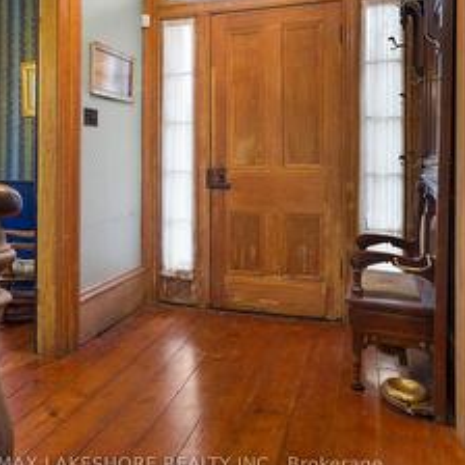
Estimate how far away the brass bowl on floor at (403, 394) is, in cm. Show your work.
Edges: (380, 388), (432, 406)
Actual size ≈ 24.2 cm
Size in the image = sqrt((432 - 380)^2 + (406 - 388)^2) = 55 px
Focal length ≈ 500 px
Distance from the camera = focal length * actual size / size in the image = 500 * 24.2 / 55 = 220.0 cm
